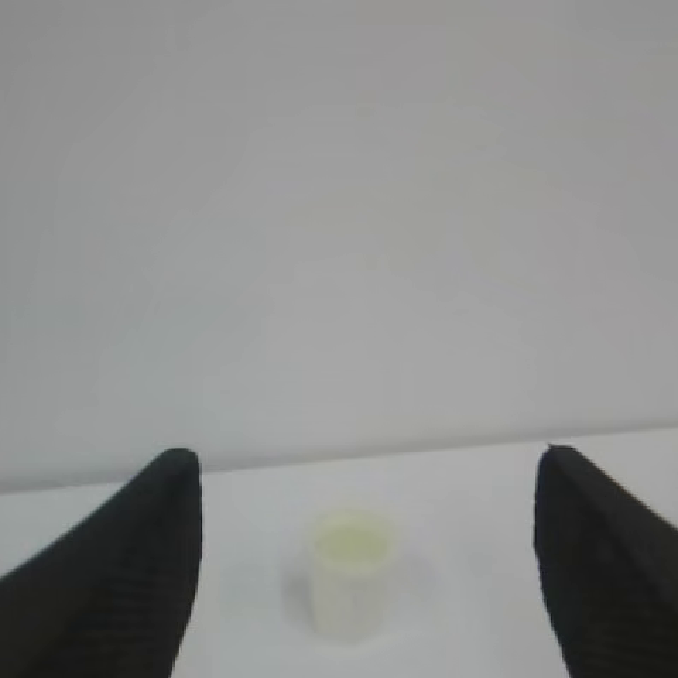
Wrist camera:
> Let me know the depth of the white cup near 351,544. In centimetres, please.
54.2 cm
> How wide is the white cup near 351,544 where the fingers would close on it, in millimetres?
56 mm
